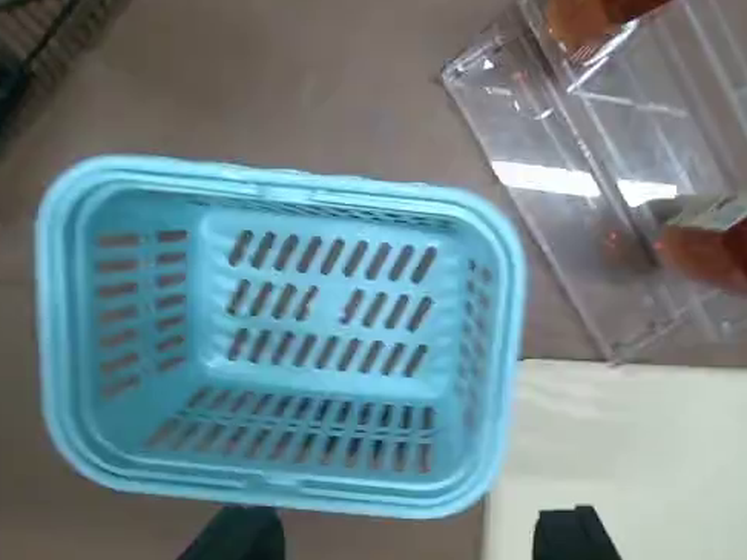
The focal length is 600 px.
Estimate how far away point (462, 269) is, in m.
0.558
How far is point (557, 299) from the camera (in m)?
0.574
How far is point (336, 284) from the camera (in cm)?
56.9
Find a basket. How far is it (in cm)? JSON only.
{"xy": [264, 336], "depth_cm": 57.9}
